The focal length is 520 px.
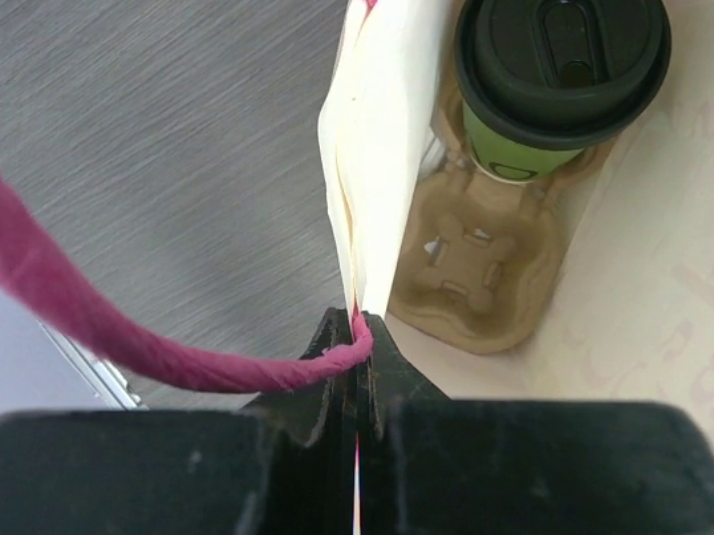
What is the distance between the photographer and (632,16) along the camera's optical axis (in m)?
0.167

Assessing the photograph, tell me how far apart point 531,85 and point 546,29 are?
0.066ft

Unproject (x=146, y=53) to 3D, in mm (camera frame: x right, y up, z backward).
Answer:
(-143, 145, -350)

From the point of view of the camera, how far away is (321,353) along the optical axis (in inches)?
4.17

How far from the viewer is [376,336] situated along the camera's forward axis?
11.7 cm

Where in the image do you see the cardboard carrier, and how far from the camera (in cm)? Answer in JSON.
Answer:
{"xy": [478, 258], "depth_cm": 33.1}

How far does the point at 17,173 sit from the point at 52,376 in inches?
7.14

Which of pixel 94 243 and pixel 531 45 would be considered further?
pixel 94 243

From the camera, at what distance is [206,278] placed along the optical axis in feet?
1.318

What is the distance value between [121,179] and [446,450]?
15.68 inches

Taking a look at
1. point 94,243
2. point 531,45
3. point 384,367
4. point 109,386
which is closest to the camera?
point 384,367

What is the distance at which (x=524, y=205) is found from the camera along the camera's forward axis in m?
0.312

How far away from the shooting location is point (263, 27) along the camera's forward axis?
339mm

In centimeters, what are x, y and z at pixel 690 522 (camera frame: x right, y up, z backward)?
(1.9, -1.5, -3.0)

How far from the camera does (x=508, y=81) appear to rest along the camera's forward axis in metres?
0.179

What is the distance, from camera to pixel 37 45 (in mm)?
354

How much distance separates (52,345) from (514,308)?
403mm

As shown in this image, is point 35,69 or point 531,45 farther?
point 35,69

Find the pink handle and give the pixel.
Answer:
(73, 304)
